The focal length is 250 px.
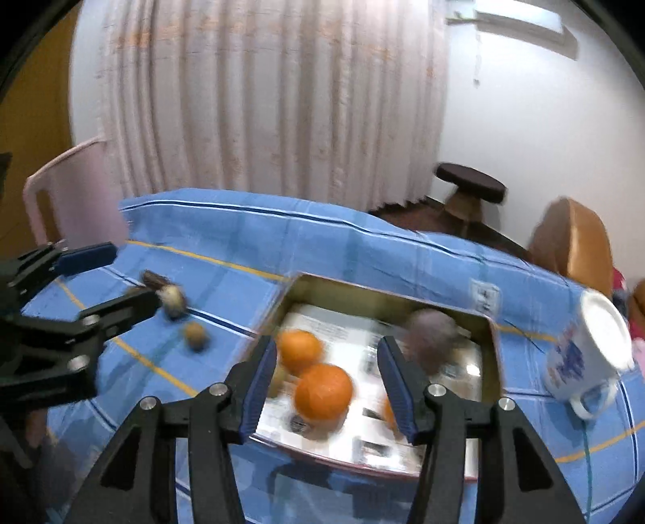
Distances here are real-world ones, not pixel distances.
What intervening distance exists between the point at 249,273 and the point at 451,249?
0.236 m

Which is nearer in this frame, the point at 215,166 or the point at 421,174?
the point at 215,166

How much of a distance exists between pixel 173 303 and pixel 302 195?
1.254 metres

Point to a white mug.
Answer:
(593, 350)

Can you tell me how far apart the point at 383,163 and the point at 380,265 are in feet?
5.403

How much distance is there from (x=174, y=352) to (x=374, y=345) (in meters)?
0.193

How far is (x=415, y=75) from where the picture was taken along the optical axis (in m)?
1.295

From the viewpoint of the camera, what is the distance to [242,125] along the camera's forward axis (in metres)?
0.920

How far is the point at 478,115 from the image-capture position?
58.89 inches

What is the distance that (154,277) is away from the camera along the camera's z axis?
0.240m

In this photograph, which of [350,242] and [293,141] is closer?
[350,242]

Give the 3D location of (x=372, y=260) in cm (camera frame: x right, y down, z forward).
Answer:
(4.9, -1.8, 25.7)

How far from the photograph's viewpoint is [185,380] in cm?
18.0

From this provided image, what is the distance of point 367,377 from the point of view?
19.6 centimetres

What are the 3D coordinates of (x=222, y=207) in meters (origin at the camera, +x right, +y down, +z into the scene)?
(-0.145, -0.099, 0.318)

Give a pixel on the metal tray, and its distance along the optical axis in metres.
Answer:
(376, 304), 0.225 metres

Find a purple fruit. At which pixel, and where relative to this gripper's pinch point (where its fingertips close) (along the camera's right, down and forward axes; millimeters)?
[431,335], offset (83, 9, 51)

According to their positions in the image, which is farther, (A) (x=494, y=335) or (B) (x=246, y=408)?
(A) (x=494, y=335)

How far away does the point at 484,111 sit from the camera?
1.439 m

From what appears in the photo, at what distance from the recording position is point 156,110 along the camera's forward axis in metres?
0.612
